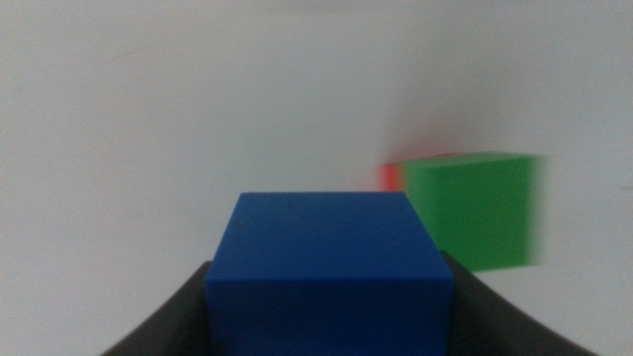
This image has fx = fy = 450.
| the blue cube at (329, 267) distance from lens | 10.9 cm |
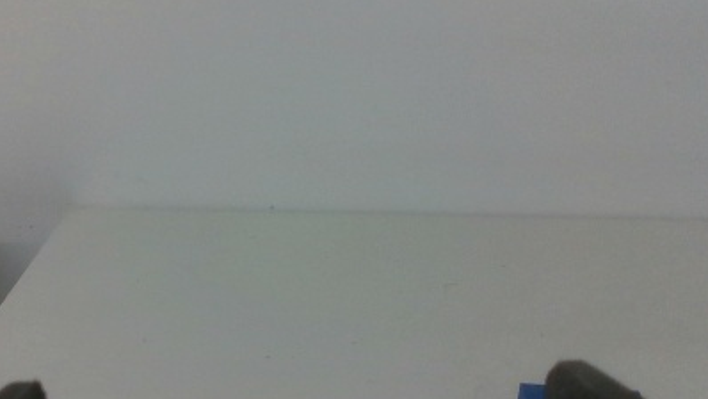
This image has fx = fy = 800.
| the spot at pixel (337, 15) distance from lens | 58.8 cm |
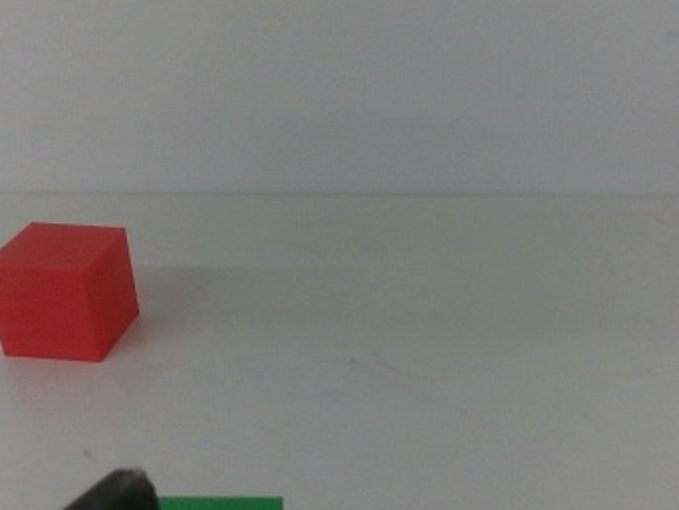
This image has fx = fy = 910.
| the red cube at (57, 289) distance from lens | 45.0 cm |
